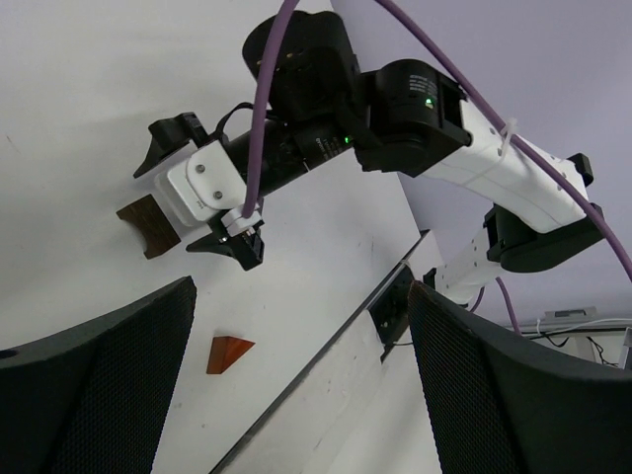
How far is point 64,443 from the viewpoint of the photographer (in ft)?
0.24

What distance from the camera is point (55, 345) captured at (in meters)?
0.08

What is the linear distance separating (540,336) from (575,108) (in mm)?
497

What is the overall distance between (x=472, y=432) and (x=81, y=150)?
421 millimetres

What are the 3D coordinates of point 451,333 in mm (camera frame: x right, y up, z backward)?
(35, -24, -99)

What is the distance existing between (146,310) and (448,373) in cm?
8.5

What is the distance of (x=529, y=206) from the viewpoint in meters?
0.38

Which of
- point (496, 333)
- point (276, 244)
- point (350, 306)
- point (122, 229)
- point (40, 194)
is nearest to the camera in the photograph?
point (496, 333)

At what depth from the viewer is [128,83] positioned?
17.23 inches

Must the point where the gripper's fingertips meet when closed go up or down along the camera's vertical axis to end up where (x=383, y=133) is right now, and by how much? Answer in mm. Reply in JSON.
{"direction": "up", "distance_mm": 98}

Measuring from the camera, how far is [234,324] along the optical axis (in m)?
0.48

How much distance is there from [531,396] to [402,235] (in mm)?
838

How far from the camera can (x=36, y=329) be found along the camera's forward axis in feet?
1.06

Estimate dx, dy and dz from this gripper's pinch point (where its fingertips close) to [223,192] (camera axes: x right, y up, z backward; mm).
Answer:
(-53, 48, -102)

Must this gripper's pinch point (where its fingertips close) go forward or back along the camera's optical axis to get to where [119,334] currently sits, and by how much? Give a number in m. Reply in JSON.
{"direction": "back", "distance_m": 0.055}

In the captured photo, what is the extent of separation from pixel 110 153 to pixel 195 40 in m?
0.23

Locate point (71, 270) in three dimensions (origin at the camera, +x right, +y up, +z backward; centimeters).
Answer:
(-22.5, -2.8, -35.4)

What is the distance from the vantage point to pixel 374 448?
2.150ft

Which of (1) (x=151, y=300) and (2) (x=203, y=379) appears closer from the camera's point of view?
(1) (x=151, y=300)

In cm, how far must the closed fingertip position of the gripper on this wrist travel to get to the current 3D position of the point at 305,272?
45.5

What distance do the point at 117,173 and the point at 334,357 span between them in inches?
15.87

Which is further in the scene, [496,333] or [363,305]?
[363,305]

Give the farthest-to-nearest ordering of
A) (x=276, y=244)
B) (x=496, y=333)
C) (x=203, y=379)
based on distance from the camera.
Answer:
1. (x=276, y=244)
2. (x=203, y=379)
3. (x=496, y=333)

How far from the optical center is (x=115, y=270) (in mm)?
384

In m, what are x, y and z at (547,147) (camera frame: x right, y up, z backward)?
(0.479, 0.189, -0.787)

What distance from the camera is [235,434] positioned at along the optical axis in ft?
1.47

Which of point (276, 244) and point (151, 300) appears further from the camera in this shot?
point (276, 244)
